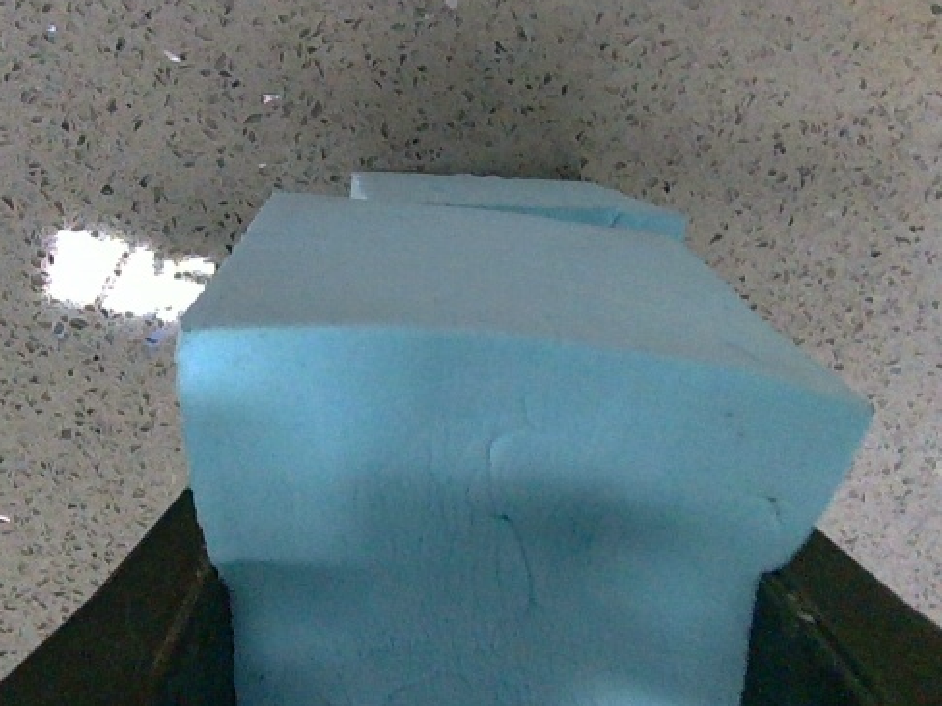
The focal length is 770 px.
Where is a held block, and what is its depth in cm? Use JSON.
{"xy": [514, 460], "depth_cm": 6.7}
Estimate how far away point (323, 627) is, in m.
0.072
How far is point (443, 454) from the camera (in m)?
0.067
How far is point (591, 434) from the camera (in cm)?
6.7
